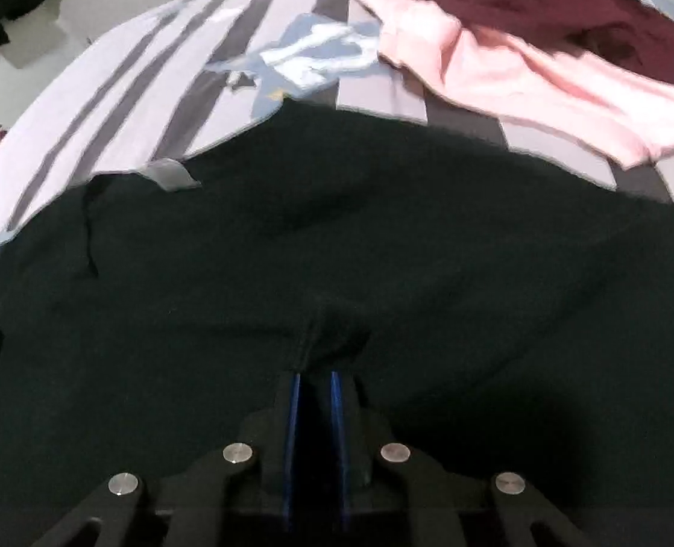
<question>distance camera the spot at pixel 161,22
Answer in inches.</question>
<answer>20.4 in</answer>
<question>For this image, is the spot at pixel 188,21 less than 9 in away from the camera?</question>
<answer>no</answer>
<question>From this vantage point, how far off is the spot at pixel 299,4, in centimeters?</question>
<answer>38.2 cm</answer>
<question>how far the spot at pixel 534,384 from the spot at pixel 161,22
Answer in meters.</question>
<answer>0.752 m</answer>
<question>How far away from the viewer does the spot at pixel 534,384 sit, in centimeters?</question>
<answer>11.5 cm</answer>
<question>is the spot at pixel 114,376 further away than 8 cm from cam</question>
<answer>yes</answer>
